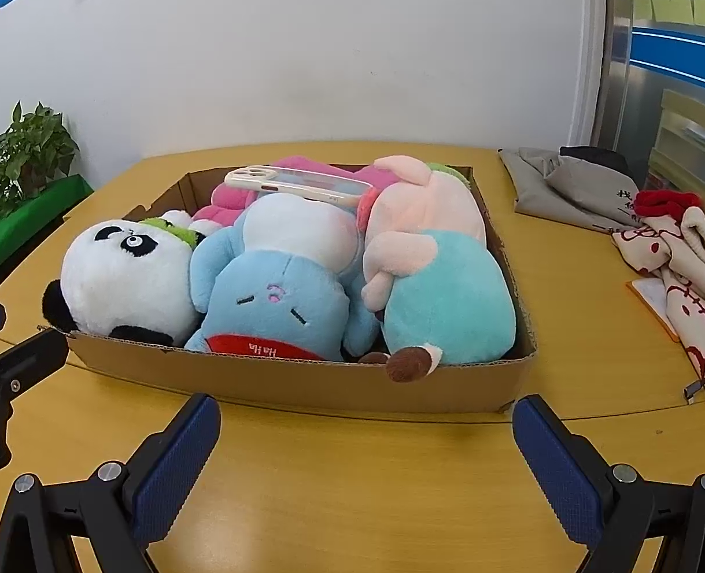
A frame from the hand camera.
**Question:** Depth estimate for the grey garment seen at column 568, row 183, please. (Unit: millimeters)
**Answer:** Roughly 526 millimeters from the viewpoint.

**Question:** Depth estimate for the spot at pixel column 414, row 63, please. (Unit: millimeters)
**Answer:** Roughly 742 millimeters from the viewpoint.

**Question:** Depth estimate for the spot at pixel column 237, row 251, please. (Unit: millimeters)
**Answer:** Roughly 292 millimeters from the viewpoint.

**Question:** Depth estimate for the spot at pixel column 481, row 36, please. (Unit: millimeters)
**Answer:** Roughly 665 millimeters from the viewpoint.

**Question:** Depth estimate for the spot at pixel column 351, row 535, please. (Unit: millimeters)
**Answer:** Roughly 197 millimeters from the viewpoint.

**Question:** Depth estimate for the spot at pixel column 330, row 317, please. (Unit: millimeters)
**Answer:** Roughly 262 millimeters from the viewpoint.

